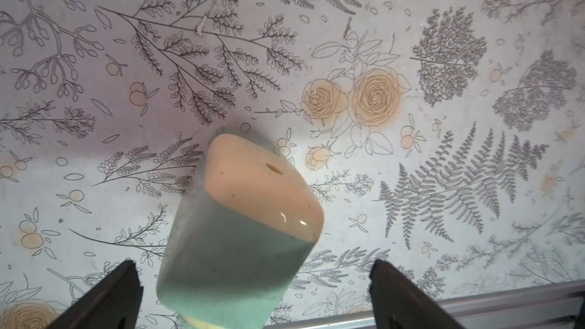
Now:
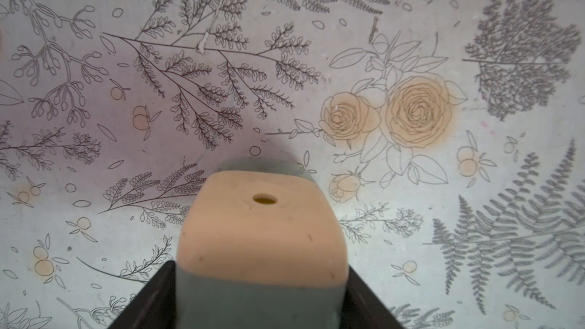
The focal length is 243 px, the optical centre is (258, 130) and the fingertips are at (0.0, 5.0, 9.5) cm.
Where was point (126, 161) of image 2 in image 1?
[122, 135]
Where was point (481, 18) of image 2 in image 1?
[425, 25]
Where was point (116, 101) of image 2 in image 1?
[112, 76]
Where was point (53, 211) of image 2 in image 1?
[42, 184]
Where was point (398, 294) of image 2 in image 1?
[352, 240]
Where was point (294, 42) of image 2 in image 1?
[283, 32]
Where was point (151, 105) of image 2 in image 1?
[149, 82]
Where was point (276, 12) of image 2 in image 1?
[269, 3]
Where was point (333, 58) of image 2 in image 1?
[314, 49]
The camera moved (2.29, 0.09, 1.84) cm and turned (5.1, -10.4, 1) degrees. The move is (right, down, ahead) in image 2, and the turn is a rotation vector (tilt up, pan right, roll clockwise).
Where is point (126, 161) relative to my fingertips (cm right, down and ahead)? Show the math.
In image 1: (122, 135)
Lens distortion: small
Corrected for the turn = (122, 135) rotated by (-5.1, 10.4, -1) degrees = (175, 157)
Shift in x = 175 - 126 = 49 px
Pixels from centre = 175 - 258 = -83 px
Depth = (focal length * move right - pixels from centre * move ahead) / shift = (243 * 2.29 - (-83) * 1.84) / 49 = (556.47 - (-152.72)) / 49 = 709.19 / 49 = 14.5 cm
Right of the camera: about -7.8 cm
Down from the camera: about 1.7 cm
From the fingertips = (right, down, depth) - fingertips = (-7.8, 1.7, 14.5) - (0.0, 5.0, 9.5) = (-7.8, -3.3, 5.0) cm
Between the fingers? no
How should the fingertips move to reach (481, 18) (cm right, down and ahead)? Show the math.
In image 1: (425, 25)
Lens distortion: small, but non-square pixels can throw off triangulation
Estimated depth: about 12.8 cm
Right of the camera: about 11.8 cm
Down from the camera: about -5.6 cm
From the fingertips = (right, down, depth) - fingertips = (11.8, -5.6, 12.8) - (0.0, 5.0, 9.5) = (11.8, -10.6, 3.3) cm
Between the fingers? no
